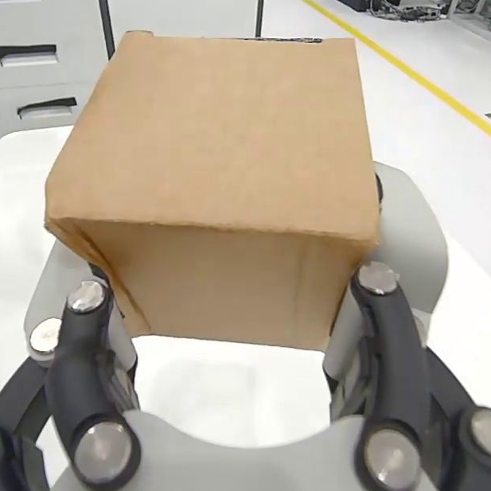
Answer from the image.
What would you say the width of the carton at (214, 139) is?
8.0 centimeters
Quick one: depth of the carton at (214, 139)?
9.9 centimeters
